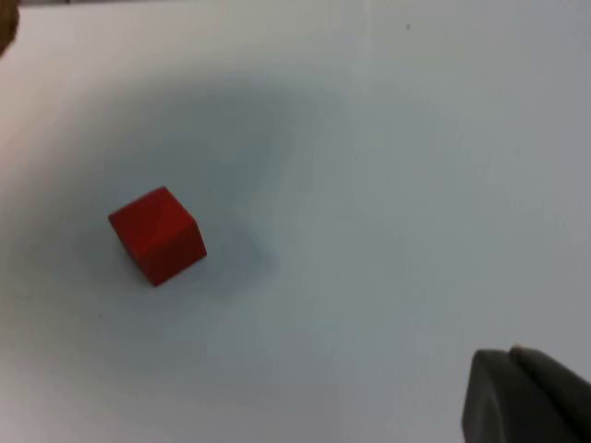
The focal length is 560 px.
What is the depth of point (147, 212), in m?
0.429
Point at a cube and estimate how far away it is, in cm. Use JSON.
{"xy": [158, 234], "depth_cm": 41.6}
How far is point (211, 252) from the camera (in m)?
0.466
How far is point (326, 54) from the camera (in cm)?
61.0
